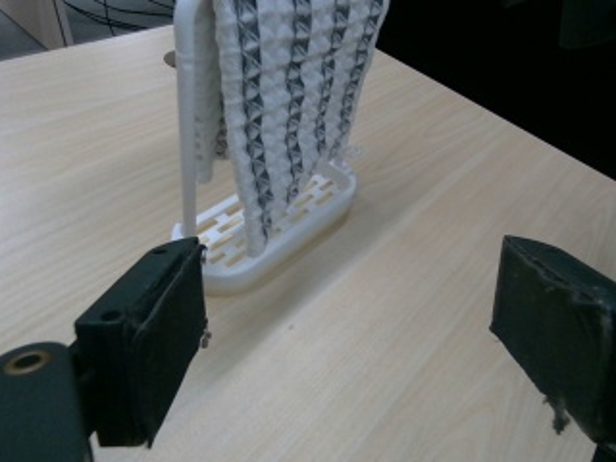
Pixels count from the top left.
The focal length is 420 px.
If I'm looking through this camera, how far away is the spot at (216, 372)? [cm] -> 25
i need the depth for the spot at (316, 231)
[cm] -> 32
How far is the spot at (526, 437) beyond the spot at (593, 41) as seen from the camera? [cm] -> 8
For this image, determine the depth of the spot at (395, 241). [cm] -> 34
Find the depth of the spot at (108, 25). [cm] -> 170
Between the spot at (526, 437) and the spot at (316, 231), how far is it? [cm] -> 19
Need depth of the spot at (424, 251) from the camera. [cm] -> 34
